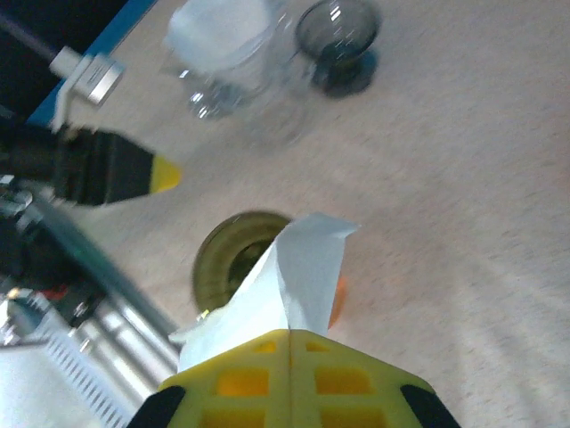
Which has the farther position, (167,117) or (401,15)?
(167,117)

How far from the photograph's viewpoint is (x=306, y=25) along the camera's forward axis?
44.8 centimetres

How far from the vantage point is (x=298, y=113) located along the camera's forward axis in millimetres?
501

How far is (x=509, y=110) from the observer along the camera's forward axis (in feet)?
1.393

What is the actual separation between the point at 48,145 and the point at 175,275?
0.237 m

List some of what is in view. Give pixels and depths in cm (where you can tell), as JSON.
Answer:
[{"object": "dripper", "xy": [230, 254], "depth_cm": 30.2}, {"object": "folded filter", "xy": [285, 284]}]

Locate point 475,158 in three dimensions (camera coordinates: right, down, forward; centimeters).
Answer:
(22.7, -7.1, 41.7)

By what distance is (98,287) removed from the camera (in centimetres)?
49.3

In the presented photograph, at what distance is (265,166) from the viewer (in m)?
0.488

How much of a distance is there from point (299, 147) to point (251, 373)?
1.422 feet

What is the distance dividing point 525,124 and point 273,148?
0.316 m

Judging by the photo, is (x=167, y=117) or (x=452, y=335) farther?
(x=167, y=117)

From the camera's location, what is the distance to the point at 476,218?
396 mm

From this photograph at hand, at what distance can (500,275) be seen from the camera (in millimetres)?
372

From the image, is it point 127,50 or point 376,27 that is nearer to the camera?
point 376,27

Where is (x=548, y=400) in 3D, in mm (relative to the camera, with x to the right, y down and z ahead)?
(250, 175, 330)

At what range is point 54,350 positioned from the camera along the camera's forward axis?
1.589 feet

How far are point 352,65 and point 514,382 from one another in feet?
1.298
